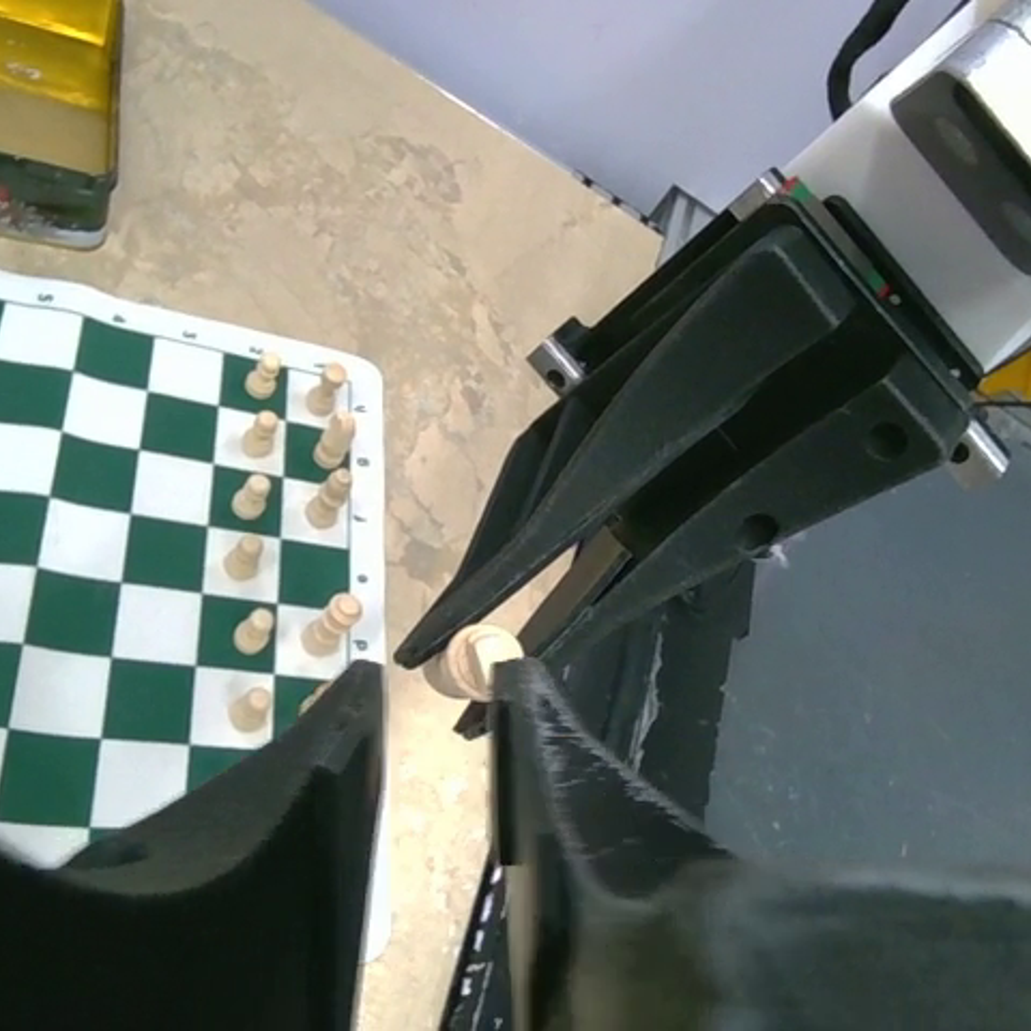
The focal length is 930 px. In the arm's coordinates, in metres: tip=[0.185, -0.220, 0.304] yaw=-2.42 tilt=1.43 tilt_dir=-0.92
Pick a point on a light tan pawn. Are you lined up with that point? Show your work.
Light tan pawn: pixel (336, 621)
Spot straight below the gripper: (177, 947)
Error right in the picture ≈ 0.040 m
Error up in the picture ≈ 0.136 m
Picture right, in the arm's axes = (cos(yaw), sin(yaw)) = (cos(-2.42), sin(-2.42)) = (-0.751, -0.661)
Picture up, in the arm's axes = (-sin(yaw), cos(yaw)) = (0.661, -0.751)
Move = error right × picture right + error up × picture up = 0.040 × (-0.751, -0.661) + 0.136 × (0.661, -0.751) = (0.060, -0.129) m
Goal = tip + move = (0.185, -0.220) + (0.060, -0.129) = (0.245, -0.349) m
Distance to move = √(0.060² + (-0.129)²) = 0.142 m
Lined up (within 0.02 m)? 0.142 ≥ 0.02, so no
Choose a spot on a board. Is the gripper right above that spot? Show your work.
Board: pixel (1, 634)
Spot straight below the gripper: (177, 947)
Error right in the picture ≈ -0.096 m
Error up in the picture ≈ 0.116 m
Picture right, in the arm's axes = (cos(yaw), sin(yaw)) = (cos(-2.42), sin(-2.42)) = (-0.751, -0.661)
Picture up, in the arm's axes = (-sin(yaw), cos(yaw)) = (0.661, -0.751)
Move = error right × picture right + error up × picture up = -0.096 × (-0.751, -0.661) + 0.116 × (0.661, -0.751) = (0.149, -0.024) m
Goal = tip + move = (0.185, -0.220) + (0.149, -0.024) = (0.334, -0.244) m
Distance to move = √(0.149² + (-0.024)²) = 0.151 m
Lined up (within 0.02 m)? 0.151 ≥ 0.02, so no
